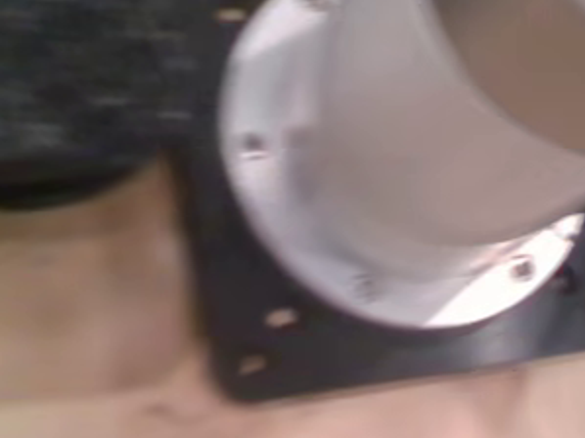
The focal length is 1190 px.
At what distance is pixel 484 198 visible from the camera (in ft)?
1.003

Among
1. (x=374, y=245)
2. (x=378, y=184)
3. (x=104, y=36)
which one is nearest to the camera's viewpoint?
(x=104, y=36)

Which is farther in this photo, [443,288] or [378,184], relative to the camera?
[443,288]

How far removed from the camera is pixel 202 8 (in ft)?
1.255

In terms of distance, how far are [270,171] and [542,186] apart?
99 millimetres

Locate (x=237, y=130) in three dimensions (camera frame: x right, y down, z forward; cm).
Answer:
(-1.6, -2.7, 36.5)

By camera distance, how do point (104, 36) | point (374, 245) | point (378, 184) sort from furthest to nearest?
point (374, 245), point (378, 184), point (104, 36)

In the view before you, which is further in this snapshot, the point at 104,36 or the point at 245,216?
the point at 245,216

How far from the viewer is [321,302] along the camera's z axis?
0.366m

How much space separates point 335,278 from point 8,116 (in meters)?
0.138

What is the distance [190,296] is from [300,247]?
36mm

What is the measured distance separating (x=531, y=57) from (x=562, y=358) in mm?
173

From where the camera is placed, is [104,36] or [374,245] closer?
[104,36]

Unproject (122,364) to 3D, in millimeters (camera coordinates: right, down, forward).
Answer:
(-49, 42, 348)

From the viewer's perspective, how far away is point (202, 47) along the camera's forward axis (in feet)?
1.242

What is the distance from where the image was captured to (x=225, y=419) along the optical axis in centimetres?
35.3

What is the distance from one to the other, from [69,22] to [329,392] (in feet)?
0.508

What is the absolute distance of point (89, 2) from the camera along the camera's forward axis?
26.1 centimetres

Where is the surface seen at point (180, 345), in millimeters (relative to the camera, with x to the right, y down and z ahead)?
(-33, 37, 355)

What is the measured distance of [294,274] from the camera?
1.206ft

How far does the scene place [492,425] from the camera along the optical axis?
381 mm

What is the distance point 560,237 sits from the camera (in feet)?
1.284

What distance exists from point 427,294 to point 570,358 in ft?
0.211
